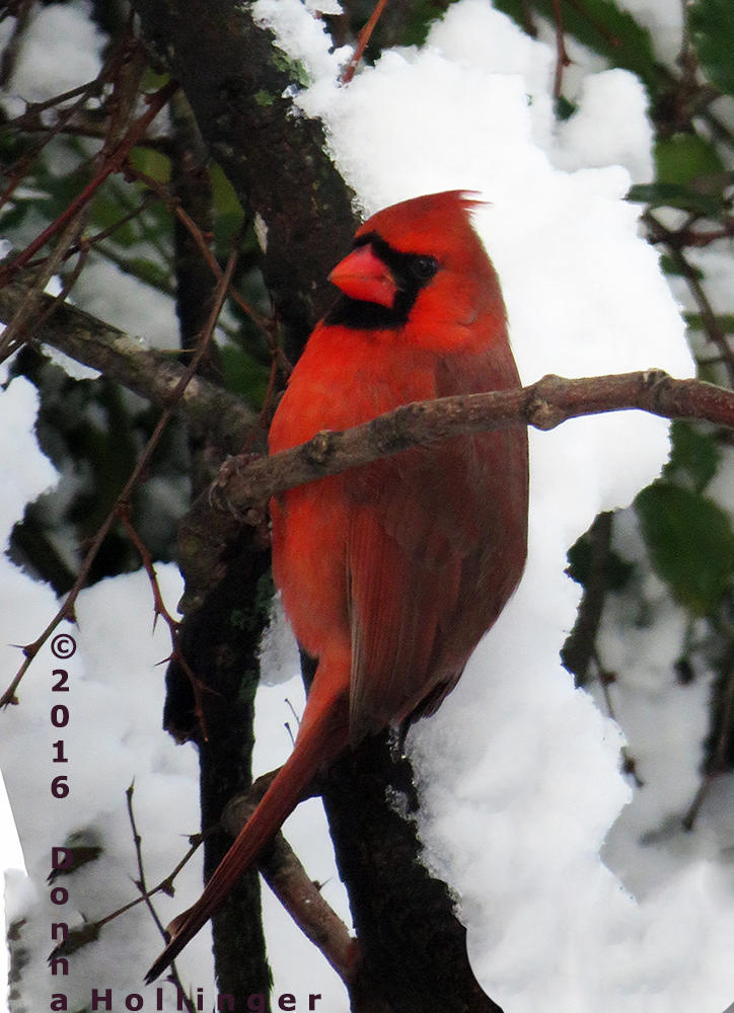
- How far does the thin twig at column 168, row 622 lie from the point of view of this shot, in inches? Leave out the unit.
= 19.2
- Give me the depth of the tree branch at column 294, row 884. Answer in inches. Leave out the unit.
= 20.0
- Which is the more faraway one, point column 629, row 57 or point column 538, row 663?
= point column 629, row 57
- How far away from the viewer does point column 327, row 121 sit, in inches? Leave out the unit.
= 20.7
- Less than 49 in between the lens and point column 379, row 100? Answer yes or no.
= Yes.
